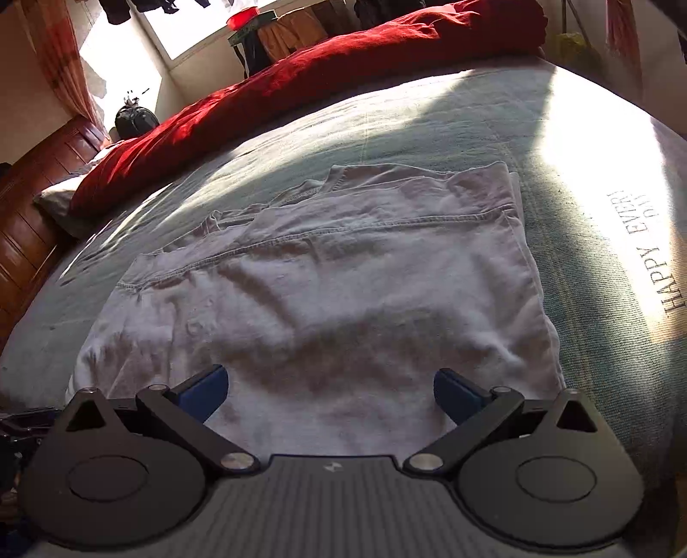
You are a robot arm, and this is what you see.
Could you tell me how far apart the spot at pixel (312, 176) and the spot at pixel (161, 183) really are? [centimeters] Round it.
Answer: 68 cm.
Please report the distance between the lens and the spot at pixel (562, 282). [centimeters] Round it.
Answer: 16 cm.
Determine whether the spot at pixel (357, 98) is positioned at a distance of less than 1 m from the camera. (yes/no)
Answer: Yes.
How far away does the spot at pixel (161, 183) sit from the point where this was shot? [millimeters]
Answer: 813 mm.
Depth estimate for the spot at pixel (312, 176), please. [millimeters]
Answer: 366 mm.
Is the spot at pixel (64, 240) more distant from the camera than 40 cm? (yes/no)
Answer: Yes.
